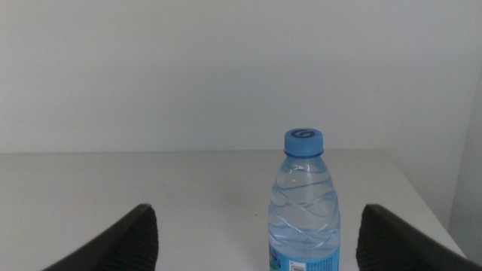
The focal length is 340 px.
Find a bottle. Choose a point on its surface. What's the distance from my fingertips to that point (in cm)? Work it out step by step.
Where the fingertips would meet: pixel (259, 226), depth ≈ 11.9 cm
Bottle: pixel (303, 213), depth ≈ 27.7 cm
Ahead = object depth - fingertip depth = 27.7 - 11.9 = 15.8 cm
Right of the fingertips ≈ 4.5 cm
Down from the fingertips ≈ 3.1 cm
Straight-line distance = sqrt(ahead^2 + right^2 + down^2) = sqrt(15.8^2 + 4.5^2 + 3.1^2) = 16.7 cm
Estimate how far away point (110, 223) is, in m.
0.464
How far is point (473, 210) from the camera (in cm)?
60.6
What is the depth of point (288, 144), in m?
0.272
